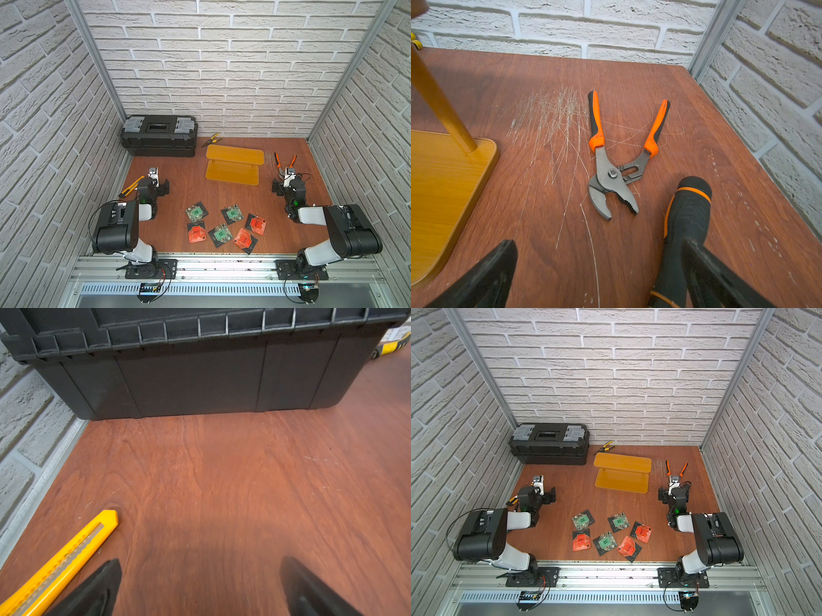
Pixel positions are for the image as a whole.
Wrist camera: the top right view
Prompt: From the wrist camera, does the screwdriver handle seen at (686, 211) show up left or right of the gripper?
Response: I'd say right.

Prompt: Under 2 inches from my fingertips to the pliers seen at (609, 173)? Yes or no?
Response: No

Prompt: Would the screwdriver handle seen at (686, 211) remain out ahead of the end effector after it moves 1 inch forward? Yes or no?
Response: Yes

